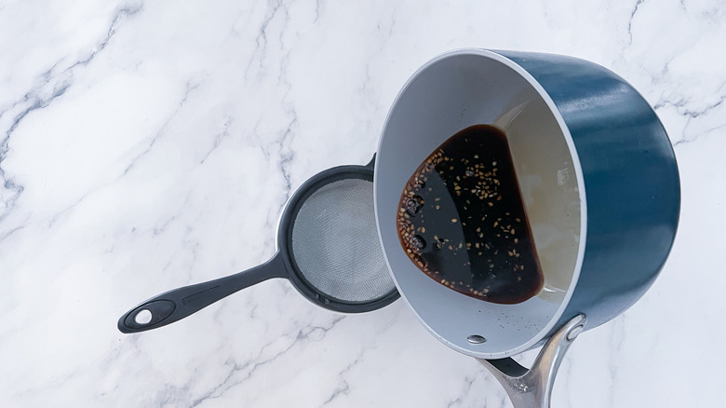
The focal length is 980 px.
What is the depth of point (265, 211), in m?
0.808
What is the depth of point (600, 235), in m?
0.595
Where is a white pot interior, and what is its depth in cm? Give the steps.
Pixel: (539, 186)
Edge pixels: (466, 52), (508, 354)
Span in the image = sqrt((508 - 466)^2 + (354 - 52)^2) = 305 px
Real span: about 22.9 cm
Depth = focal length * real span / span in the image = 980 * 22.9 / 305 = 73.6 cm
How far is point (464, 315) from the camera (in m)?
0.723
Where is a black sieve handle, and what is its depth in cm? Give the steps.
Pixel: (196, 297)
Edge pixels: (118, 327), (284, 264)
Span in the image = sqrt((284 - 118)^2 + (327 - 264)^2) = 178 px
Real span: about 13.3 cm
Depth = focal length * real span / span in the image = 980 * 13.3 / 178 = 73.2 cm
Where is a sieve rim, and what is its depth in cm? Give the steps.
Pixel: (290, 256)
Edge pixels: (316, 174), (335, 310)
Span in the image = sqrt((335 - 316)^2 + (310 - 174)^2) = 137 px
Real span: about 10.8 cm
Depth = focal length * real span / span in the image = 980 * 10.8 / 137 = 77.3 cm
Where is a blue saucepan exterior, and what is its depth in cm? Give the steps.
Pixel: (613, 182)
Edge pixels: (589, 62), (634, 301)
Span in the image = sqrt((634 - 589)^2 + (301 - 62)^2) = 243 px
Real span: about 15.1 cm
Depth = focal length * real span / span in the image = 980 * 15.1 / 243 = 60.9 cm
